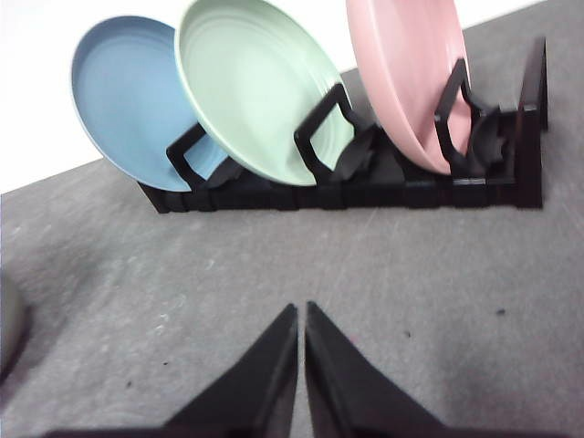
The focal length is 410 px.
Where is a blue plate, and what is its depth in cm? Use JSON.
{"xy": [134, 109], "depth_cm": 45.7}
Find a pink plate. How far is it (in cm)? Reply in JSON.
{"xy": [408, 41], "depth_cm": 34.3}
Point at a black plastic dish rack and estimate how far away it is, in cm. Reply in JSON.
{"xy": [497, 172], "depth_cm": 31.8}
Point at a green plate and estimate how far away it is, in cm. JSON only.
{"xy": [254, 70], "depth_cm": 40.6}
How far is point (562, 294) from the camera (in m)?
0.231
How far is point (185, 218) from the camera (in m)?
0.470
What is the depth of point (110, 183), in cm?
65.3
